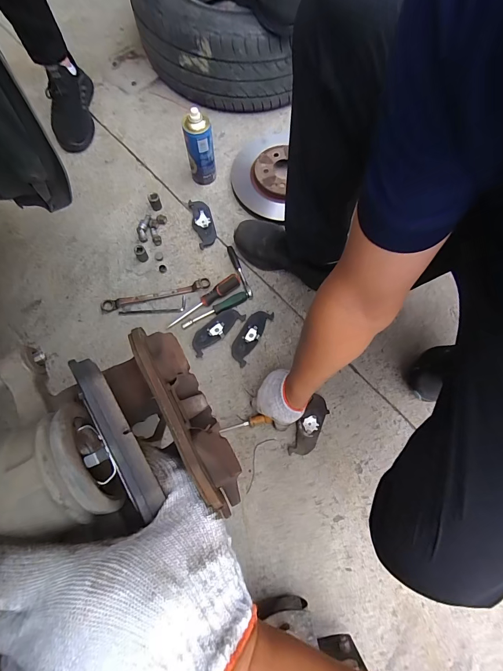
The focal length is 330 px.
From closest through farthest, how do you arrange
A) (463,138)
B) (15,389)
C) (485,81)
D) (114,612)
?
(114,612) < (485,81) < (463,138) < (15,389)

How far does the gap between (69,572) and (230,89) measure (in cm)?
103.0

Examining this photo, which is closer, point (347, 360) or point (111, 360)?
point (347, 360)

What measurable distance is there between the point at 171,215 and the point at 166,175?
0.422 ft

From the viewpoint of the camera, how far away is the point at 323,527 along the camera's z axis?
65.1 cm

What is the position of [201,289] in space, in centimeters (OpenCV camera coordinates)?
(-11.6, -10.8, 76.4)

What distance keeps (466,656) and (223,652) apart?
0.748 meters

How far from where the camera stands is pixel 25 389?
0.737 ft

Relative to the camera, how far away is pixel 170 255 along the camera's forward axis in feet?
2.646

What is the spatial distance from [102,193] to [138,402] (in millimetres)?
800

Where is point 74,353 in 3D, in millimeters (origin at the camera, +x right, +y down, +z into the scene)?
(-404, 42, 745)

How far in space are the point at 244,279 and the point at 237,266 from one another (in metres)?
0.037

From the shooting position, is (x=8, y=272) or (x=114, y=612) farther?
(x=8, y=272)

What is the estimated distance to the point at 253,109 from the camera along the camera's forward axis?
0.908m

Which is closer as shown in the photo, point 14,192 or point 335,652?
point 14,192

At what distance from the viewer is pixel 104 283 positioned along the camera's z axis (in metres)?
0.786

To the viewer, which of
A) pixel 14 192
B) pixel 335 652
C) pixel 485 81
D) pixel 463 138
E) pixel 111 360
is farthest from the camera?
pixel 111 360

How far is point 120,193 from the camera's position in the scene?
2.789 feet

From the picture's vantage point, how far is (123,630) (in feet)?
0.466

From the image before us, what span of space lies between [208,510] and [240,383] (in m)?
0.533

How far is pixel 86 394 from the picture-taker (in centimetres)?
20.1

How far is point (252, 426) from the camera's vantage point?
681 mm

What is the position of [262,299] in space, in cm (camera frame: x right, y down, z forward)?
(2.7, -8.7, 78.0)
